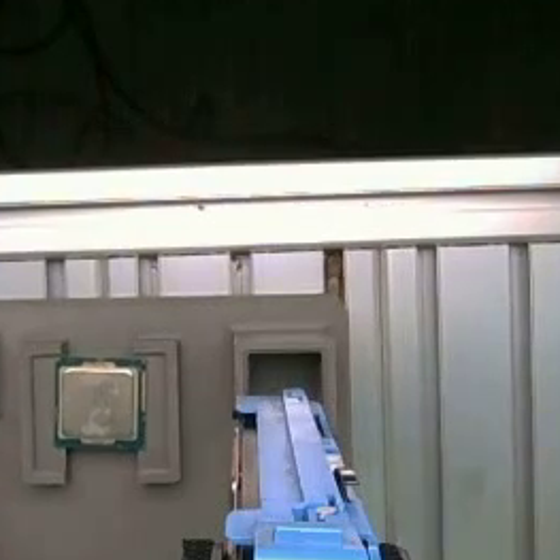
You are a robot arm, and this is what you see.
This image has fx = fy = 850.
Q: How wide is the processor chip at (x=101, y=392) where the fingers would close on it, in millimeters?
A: About 34 millimeters
